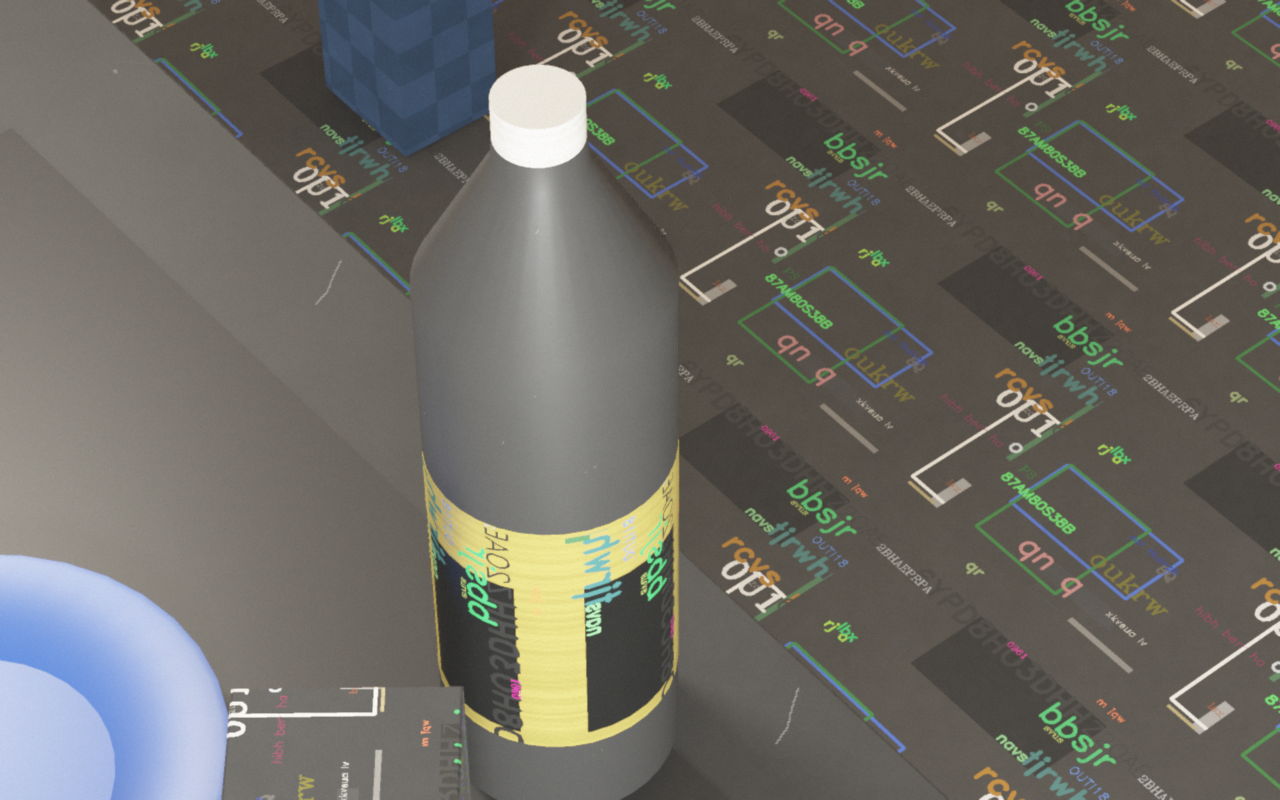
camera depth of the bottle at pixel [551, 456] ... 1.12 metres
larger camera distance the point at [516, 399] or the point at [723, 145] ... the point at [723, 145]
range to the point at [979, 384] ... 2.60 metres
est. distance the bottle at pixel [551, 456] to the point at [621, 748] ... 0.17 metres
